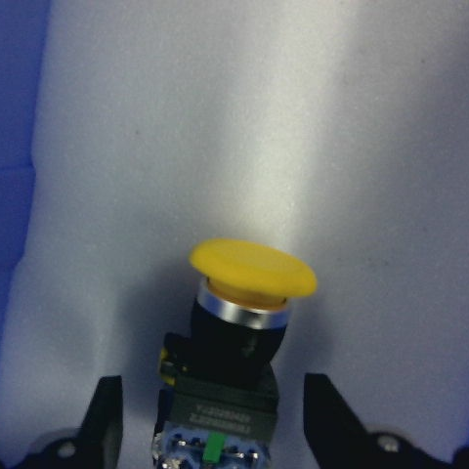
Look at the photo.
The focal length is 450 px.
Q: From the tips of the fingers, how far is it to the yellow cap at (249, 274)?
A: ~5.5 cm
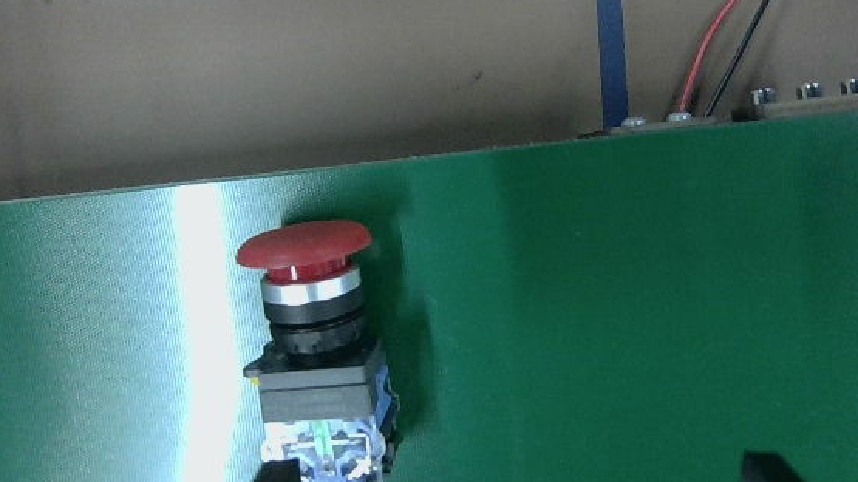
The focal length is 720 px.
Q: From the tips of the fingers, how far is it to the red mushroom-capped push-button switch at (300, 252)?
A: ~9.1 cm
